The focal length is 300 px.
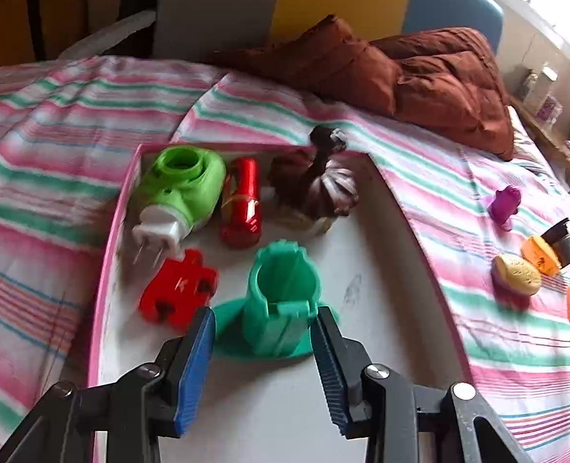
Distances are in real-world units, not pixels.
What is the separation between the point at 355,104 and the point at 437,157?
0.126 meters

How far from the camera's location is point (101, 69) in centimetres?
32.9

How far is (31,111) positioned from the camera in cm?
24.8

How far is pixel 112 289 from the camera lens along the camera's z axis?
136 mm

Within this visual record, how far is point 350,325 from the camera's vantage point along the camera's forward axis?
16.9 centimetres

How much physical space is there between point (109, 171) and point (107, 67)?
0.840ft

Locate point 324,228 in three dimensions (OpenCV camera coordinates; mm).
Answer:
(28, -2, 213)

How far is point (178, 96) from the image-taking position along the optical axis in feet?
0.994

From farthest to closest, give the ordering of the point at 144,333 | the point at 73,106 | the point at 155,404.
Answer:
the point at 73,106 → the point at 144,333 → the point at 155,404

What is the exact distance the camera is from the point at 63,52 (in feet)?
1.433

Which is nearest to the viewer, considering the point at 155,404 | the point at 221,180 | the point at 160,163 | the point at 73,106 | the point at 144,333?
the point at 155,404

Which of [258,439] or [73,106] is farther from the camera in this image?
[73,106]

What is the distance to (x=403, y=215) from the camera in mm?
199

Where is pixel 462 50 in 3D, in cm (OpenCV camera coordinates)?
(37.8, -37.3, 45.9)

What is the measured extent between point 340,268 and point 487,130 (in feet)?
1.284

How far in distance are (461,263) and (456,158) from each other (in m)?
0.198

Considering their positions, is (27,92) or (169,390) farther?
(27,92)

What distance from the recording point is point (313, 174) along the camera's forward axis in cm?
19.1

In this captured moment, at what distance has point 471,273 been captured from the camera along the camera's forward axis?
0.226 meters

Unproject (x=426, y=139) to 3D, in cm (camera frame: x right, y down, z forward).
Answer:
(19.4, -12.5, 36.5)

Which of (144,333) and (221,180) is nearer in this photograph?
(144,333)

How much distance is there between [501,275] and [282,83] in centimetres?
34.1

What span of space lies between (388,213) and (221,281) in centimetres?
12.8
